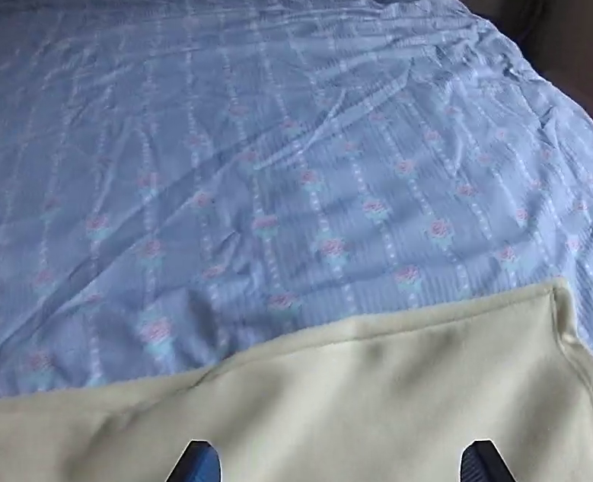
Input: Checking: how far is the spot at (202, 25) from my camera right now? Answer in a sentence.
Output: Relative to the camera, the spot at (202, 25) sits at a depth of 69.2 centimetres.
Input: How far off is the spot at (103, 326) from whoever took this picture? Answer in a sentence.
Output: Seen from the camera, the spot at (103, 326) lies at a depth of 34.7 centimetres.
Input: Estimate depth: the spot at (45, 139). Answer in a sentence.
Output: The distance between the camera and the spot at (45, 139) comes out to 49.5 centimetres.
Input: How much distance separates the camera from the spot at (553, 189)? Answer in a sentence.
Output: Relative to the camera, the spot at (553, 189) sits at a depth of 48.2 centimetres.
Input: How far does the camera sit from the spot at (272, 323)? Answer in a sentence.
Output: In camera coordinates, the spot at (272, 323) has a depth of 35.3 centimetres.
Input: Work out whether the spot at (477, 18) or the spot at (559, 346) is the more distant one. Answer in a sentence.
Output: Between the spot at (477, 18) and the spot at (559, 346), the object deeper in the scene is the spot at (477, 18).
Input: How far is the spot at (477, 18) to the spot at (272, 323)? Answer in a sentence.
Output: The spot at (477, 18) and the spot at (272, 323) sit about 79.2 centimetres from each other.
